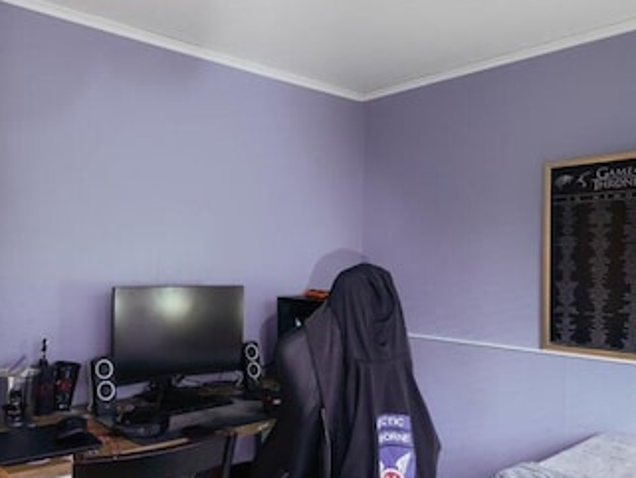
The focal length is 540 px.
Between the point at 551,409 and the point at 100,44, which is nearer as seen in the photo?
the point at 100,44

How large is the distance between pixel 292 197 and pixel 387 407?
72.5 inches

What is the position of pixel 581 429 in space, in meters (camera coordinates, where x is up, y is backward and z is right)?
(-0.94, -2.87, 1.24)

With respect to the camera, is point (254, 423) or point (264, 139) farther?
point (264, 139)

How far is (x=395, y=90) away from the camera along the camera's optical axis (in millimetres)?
3721

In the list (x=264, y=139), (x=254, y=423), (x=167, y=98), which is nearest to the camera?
(x=254, y=423)

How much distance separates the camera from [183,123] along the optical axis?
2789 mm

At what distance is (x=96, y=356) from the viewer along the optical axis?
236 centimetres

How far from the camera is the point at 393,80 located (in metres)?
3.62

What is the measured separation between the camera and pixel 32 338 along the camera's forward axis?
7.06ft

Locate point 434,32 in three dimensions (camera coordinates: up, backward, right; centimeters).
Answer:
(102, -294, 54)

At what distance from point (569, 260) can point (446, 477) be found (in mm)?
1432

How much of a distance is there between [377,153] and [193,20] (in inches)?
64.9

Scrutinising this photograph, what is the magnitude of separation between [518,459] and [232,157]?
2240 mm

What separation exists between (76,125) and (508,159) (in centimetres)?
229

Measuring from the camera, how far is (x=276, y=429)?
1.75 meters

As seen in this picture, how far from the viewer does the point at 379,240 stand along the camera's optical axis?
375 centimetres

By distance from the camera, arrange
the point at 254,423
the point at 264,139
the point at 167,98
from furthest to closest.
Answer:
the point at 264,139
the point at 167,98
the point at 254,423

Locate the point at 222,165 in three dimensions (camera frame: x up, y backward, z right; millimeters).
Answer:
(405, -2986, -548)

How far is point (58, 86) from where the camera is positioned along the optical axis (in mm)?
2285

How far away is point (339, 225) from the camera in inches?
145

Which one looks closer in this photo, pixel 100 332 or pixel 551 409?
pixel 100 332

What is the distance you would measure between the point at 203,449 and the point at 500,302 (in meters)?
2.33
